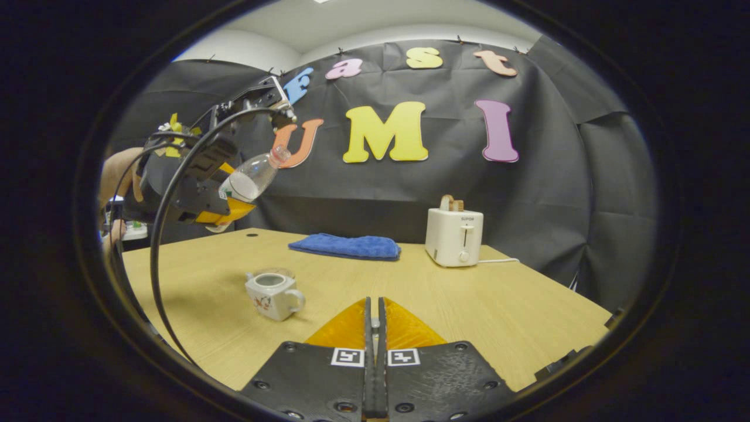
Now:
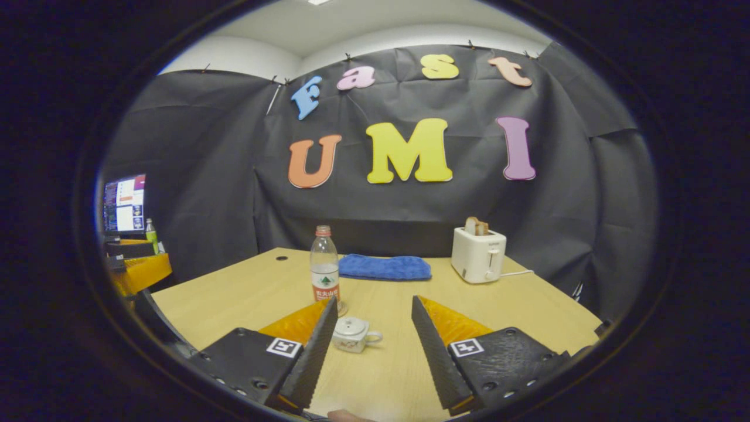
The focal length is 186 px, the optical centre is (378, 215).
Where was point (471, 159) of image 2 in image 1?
[448, 139]
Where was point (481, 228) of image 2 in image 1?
[455, 205]
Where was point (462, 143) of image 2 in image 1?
[440, 125]
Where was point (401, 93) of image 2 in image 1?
[384, 81]
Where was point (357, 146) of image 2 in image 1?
[336, 129]
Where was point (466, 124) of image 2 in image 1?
[445, 107]
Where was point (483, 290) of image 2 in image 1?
[457, 275]
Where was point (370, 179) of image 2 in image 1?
[346, 159]
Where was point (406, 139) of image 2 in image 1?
[384, 121]
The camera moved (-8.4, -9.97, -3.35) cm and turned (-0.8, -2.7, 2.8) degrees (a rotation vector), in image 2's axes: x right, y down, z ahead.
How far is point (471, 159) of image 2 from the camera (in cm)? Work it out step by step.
Same point in image 1: (448, 139)
Lens distortion: too large to triangulate
Depth ≈ 63.5 cm
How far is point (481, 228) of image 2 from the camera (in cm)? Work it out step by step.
Same point in image 1: (455, 205)
Lens distortion: too large to triangulate
Depth ≈ 54.6 cm
